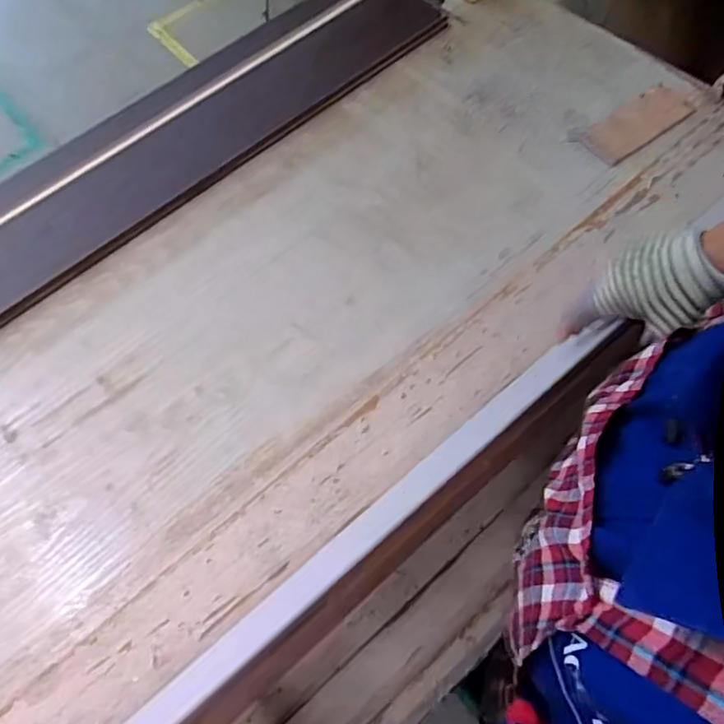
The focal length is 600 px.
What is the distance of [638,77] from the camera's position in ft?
3.185

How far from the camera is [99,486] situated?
696 millimetres

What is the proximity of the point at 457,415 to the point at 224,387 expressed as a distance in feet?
0.936

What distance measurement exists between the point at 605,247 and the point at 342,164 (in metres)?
0.397

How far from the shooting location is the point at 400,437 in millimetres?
687

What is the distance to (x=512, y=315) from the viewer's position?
761mm

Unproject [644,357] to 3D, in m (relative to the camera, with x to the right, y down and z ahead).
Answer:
(0.184, -0.003, 0.393)

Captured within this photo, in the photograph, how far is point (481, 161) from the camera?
0.912 m

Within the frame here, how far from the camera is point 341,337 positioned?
0.770 m

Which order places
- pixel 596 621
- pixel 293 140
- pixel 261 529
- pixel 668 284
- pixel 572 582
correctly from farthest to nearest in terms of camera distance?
pixel 293 140 > pixel 261 529 > pixel 668 284 > pixel 572 582 > pixel 596 621

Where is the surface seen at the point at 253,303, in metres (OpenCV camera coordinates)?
(-0.145, -0.078, 0.807)

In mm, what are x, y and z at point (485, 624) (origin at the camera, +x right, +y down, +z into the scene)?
(113, 240, 549)

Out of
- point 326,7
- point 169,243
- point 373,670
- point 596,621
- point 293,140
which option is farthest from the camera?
point 326,7

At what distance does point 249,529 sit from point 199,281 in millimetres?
360

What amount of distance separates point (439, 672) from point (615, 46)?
1006 mm

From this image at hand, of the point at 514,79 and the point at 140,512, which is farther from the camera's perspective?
the point at 514,79

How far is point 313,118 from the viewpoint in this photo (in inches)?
39.26

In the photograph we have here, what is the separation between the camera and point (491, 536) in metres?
0.624

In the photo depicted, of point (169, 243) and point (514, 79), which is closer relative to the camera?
point (169, 243)

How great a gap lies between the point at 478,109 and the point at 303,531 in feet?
2.373

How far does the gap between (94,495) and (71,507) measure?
1.06 inches

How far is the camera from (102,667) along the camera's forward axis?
1.945ft
